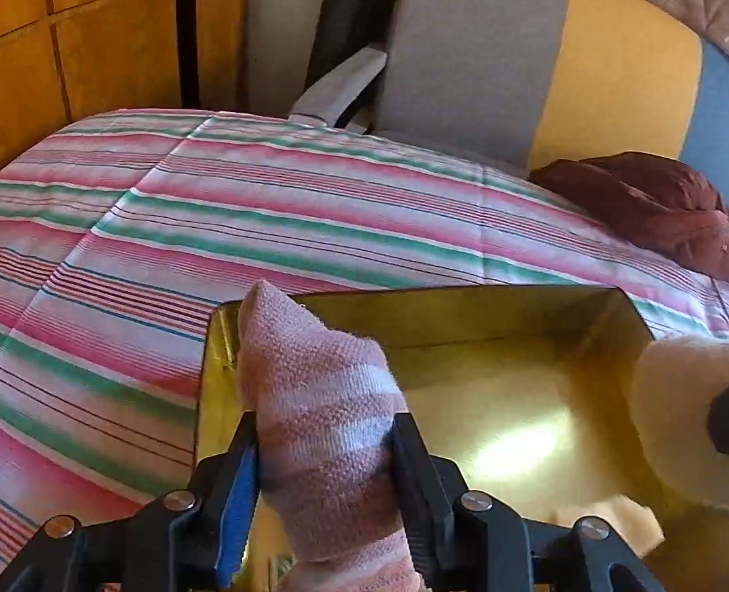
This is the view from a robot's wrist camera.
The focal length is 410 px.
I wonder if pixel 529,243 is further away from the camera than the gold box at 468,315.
Yes
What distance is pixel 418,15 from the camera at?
Approx. 761 mm
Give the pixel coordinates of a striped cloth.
71,275
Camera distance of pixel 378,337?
Approx. 244 mm
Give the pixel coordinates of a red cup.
I don't see the red cup anywhere in the frame.
